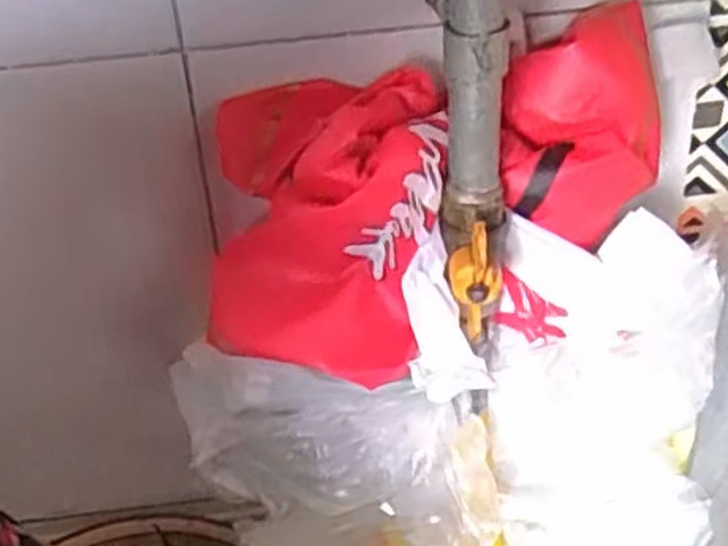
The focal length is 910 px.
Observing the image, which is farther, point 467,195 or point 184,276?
point 184,276

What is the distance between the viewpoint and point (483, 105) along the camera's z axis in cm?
37.0

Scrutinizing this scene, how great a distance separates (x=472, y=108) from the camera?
37.1 centimetres

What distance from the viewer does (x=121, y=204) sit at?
47.7cm

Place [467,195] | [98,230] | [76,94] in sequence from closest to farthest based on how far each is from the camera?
1. [467,195]
2. [76,94]
3. [98,230]

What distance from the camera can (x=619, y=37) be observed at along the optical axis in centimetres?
39.9

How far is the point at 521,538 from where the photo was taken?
0.518 m

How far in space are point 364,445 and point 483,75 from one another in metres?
0.196

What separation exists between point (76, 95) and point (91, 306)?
126 millimetres

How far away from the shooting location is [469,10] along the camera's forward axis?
0.348 m

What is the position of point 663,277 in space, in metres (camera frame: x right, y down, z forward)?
(0.143, 0.002, 0.439)

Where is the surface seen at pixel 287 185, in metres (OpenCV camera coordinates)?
(-0.036, -0.040, 0.418)

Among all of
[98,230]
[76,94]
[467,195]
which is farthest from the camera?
[98,230]

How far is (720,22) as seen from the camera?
1.519ft

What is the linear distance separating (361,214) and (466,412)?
0.402ft

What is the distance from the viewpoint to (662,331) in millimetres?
460

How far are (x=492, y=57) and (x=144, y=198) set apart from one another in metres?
0.210

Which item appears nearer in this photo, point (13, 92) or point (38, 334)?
point (13, 92)

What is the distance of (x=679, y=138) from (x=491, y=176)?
6.18 inches

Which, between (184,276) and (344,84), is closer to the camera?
(344,84)

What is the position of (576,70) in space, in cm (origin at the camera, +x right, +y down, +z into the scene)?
(9.5, -9.0, 40.6)

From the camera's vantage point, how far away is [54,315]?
1.643ft

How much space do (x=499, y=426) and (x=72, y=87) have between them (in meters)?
0.271
